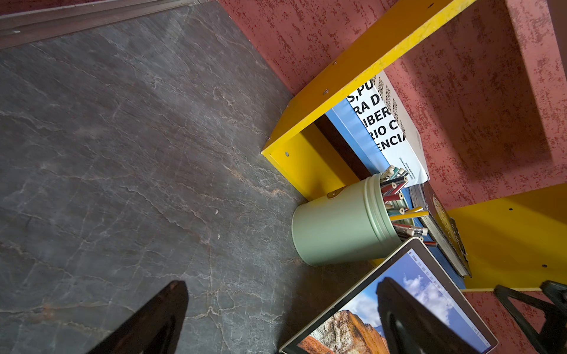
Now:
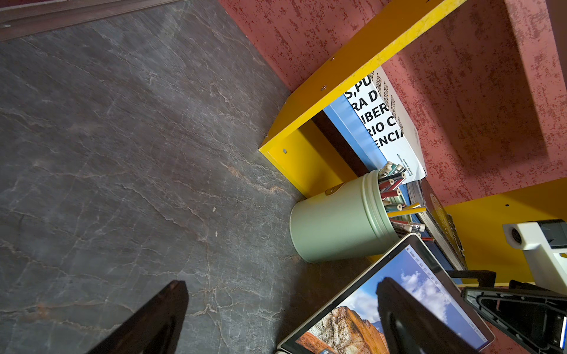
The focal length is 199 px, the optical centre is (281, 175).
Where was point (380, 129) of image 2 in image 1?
[382, 133]
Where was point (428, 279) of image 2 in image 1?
[431, 283]
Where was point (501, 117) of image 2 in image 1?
[504, 121]
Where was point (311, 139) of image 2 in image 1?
[313, 142]
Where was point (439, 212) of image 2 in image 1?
[441, 216]
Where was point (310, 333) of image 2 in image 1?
[312, 337]
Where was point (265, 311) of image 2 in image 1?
[267, 314]
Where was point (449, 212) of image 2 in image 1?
[452, 216]
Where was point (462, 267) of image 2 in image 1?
[465, 272]
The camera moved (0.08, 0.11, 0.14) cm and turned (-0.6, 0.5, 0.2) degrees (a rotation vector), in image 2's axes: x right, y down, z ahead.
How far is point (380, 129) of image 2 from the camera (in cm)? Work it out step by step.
In image 1: (382, 133)
Lens distortion: small
Corrected for the turn = (382, 133) rotated by (0.6, -0.5, -0.2) degrees = (380, 131)
Disparity in y = 131 - 129 = 2 px, too small to triangulate
Depth by eye ≈ 33.4 cm
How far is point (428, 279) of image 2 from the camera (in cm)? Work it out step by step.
In image 1: (431, 283)
Lens distortion: small, but non-square pixels can throw off triangulation
Depth by eye ≈ 22.4 cm
